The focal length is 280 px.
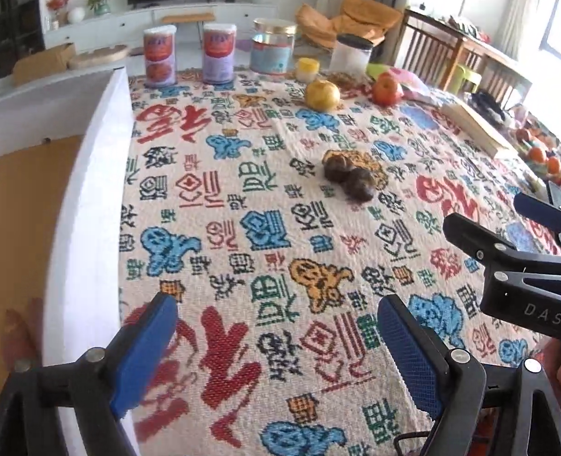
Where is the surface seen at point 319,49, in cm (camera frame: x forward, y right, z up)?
(209.6, 34.4, 153.2)

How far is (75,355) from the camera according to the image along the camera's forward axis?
0.111m

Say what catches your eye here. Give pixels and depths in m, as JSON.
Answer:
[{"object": "desk", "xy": [233, 200], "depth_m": 0.310}, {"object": "white box", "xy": [95, 172], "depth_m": 0.197}]

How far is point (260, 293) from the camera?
0.246 m

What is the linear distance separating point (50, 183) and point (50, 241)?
10.4 cm

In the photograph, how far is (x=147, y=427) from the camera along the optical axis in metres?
0.157

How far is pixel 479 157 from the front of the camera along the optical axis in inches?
19.14

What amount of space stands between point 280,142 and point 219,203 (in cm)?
14.5

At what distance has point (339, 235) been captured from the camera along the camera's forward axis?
29.9cm

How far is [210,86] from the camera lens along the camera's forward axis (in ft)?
1.576

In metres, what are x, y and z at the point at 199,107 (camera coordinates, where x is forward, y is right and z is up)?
(0.431, -0.136, 0.201)

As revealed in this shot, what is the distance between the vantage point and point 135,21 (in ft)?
6.044

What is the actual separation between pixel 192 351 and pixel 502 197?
545mm

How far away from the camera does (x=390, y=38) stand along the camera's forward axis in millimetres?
2014

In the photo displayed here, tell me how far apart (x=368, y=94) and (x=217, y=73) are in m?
0.335

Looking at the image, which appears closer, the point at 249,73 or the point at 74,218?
the point at 74,218

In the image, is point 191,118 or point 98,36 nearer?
point 191,118
